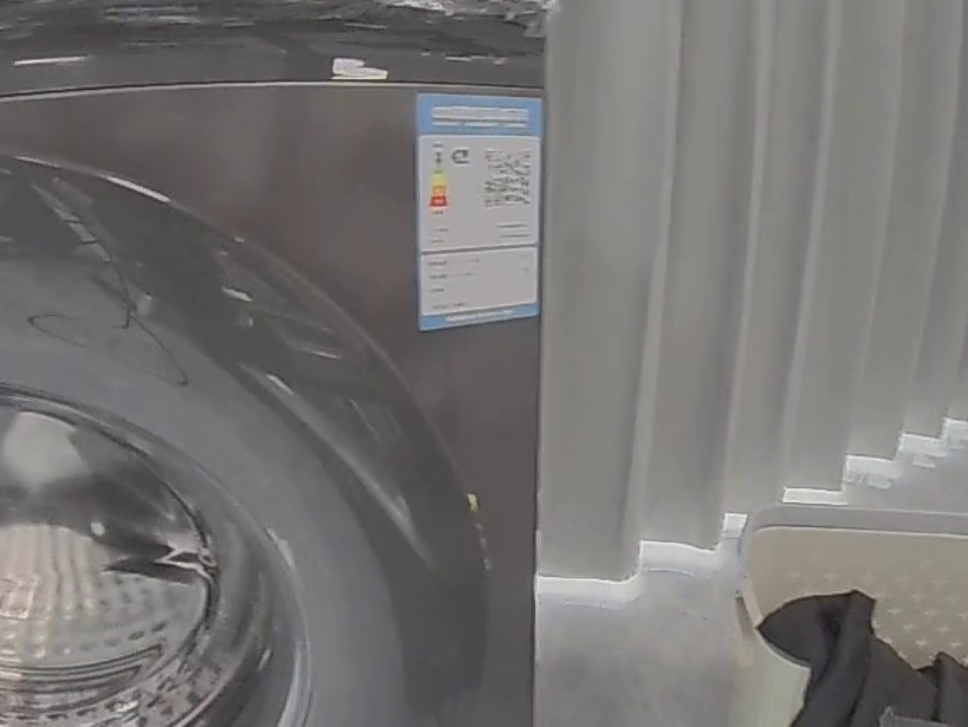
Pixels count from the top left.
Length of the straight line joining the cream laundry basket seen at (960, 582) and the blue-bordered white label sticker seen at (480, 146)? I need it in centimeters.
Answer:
67.3 centimeters
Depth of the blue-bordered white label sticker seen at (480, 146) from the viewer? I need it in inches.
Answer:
13.0 inches
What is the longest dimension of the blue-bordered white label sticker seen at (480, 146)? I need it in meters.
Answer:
0.108 meters
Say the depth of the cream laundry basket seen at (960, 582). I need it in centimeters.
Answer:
67.1 centimeters
